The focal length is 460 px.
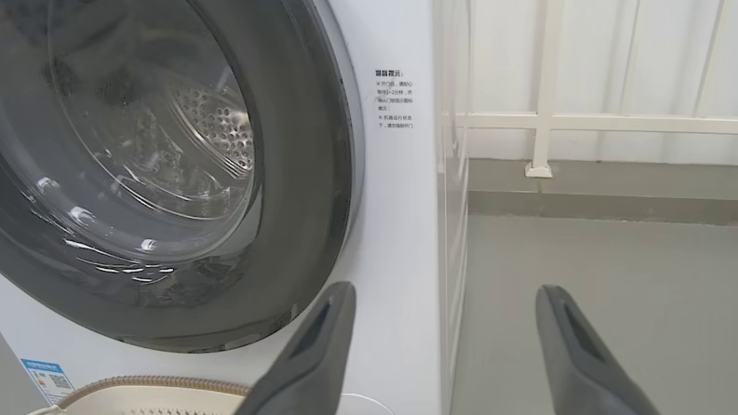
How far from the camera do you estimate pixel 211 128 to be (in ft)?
1.546

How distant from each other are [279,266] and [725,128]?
1.112 meters

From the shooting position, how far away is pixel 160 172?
516mm

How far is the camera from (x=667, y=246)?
95.2 centimetres

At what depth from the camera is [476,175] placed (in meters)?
1.172

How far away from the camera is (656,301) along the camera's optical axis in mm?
792

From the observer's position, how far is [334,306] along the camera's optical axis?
0.092 meters

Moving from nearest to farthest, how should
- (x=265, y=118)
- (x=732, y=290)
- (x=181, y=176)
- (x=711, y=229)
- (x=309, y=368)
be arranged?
1. (x=309, y=368)
2. (x=265, y=118)
3. (x=181, y=176)
4. (x=732, y=290)
5. (x=711, y=229)

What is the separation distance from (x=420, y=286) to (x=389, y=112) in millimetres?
166

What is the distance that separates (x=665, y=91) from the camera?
1.035m

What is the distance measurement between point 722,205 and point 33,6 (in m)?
1.265

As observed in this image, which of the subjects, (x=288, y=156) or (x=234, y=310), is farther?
(x=234, y=310)

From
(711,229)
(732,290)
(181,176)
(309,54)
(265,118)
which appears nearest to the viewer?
(309,54)

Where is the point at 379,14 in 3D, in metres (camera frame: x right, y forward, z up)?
(0.008, 0.334, 0.138)

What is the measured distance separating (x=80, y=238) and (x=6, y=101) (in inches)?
5.77

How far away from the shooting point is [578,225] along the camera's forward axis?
1064 mm

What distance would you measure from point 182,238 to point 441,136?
303mm

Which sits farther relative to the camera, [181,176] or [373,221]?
[181,176]

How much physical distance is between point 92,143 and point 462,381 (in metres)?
0.567

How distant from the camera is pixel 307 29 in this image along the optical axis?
1.003ft

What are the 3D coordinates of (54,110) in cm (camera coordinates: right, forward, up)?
(-32.6, 51.9, 10.1)

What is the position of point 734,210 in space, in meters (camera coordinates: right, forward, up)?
(0.862, 0.981, -0.006)

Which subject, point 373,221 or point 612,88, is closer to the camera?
point 373,221
